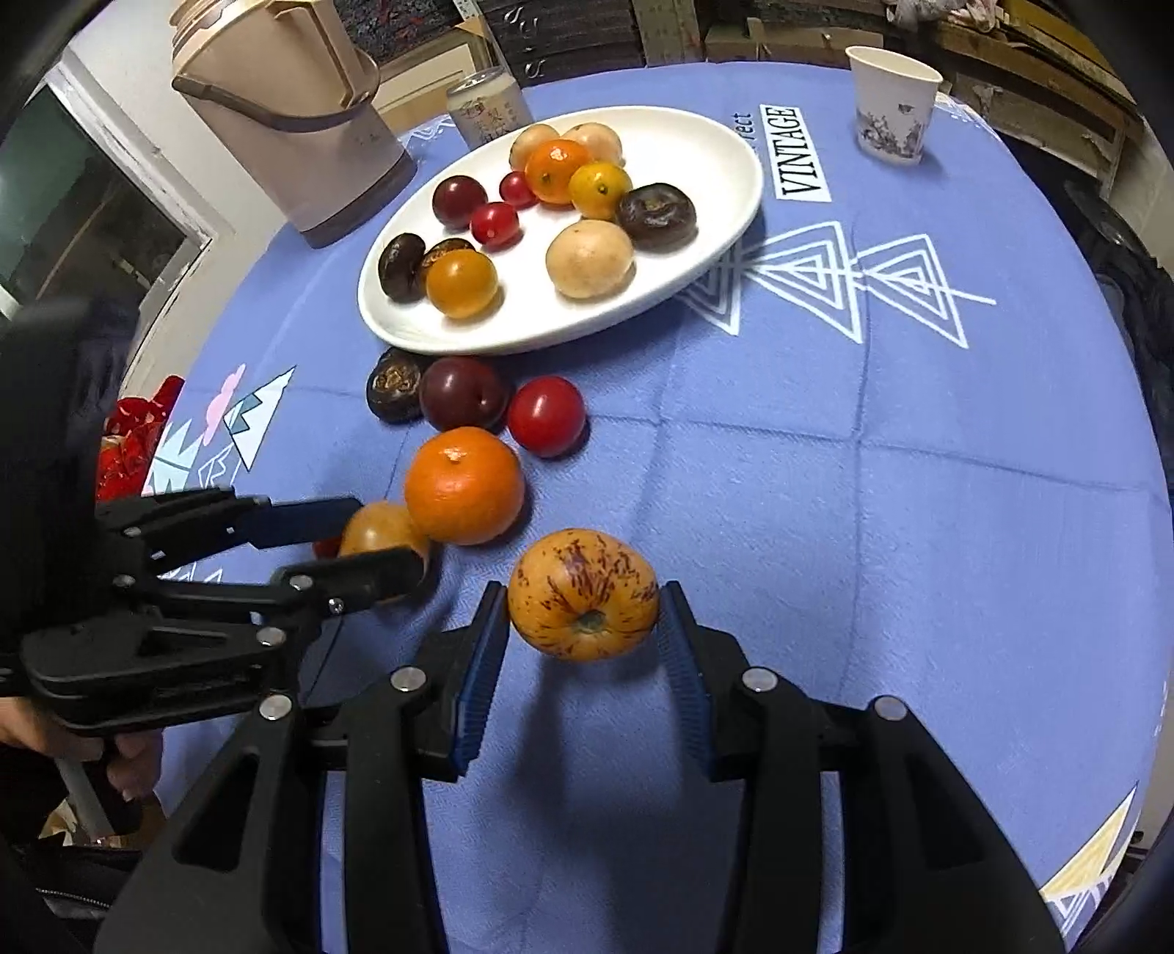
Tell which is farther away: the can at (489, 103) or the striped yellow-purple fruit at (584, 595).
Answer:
the can
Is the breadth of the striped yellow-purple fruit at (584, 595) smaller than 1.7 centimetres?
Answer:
no
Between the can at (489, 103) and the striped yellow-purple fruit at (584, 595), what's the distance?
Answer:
15 inches
